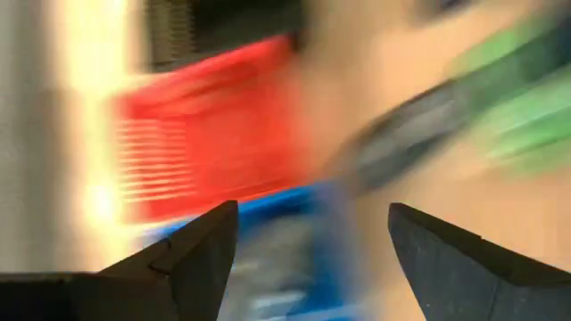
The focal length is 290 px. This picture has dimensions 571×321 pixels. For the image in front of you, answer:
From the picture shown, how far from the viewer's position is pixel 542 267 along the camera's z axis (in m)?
0.061

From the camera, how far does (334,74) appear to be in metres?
0.242

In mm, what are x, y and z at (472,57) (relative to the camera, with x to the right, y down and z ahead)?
(139, -80, 215)

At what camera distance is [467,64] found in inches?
8.50

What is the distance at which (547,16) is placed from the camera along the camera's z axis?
0.204 metres

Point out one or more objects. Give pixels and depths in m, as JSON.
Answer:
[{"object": "red basket", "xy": [210, 134], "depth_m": 0.269}]

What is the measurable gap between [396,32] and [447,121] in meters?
0.082

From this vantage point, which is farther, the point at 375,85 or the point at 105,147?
the point at 105,147

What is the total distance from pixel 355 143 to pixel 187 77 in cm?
15.0

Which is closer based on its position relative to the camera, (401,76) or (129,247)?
(401,76)

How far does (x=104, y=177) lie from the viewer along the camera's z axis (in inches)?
14.14

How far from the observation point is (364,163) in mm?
233

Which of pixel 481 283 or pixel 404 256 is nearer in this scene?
pixel 481 283

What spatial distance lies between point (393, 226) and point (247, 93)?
19.3cm

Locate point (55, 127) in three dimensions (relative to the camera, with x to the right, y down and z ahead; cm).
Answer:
(-30.1, -4.6, 37.1)

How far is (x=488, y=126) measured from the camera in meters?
0.211

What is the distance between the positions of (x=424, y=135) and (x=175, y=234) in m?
0.203

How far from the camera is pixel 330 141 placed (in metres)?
0.241
